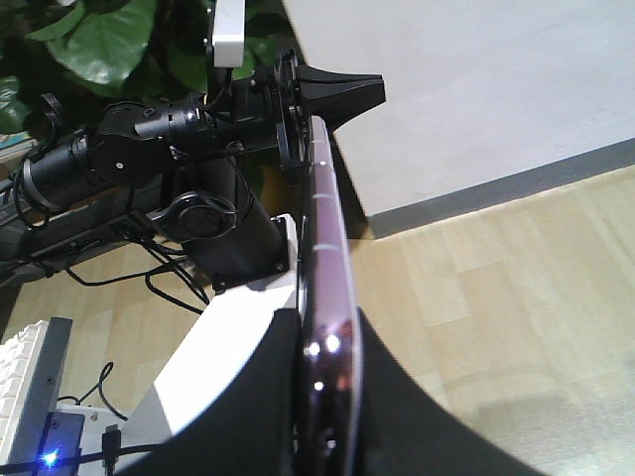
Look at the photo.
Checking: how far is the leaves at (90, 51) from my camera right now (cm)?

96.9 cm

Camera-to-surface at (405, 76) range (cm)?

114.4 cm

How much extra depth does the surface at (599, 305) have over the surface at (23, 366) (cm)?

74.8 cm

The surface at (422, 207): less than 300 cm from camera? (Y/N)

Y

